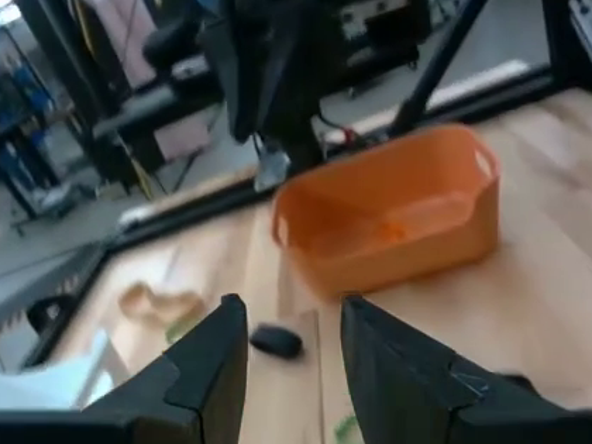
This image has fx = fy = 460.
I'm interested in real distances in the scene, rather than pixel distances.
straight-line distance the point at <558, 207> to the point at <161, 351>: 0.413 m.
measured depth of the point at <558, 207>: 0.436 m.
lens-to-point at <161, 351> distance: 0.476 m.
the point at <205, 312> to the point at <554, 93> straight line: 0.524 m.
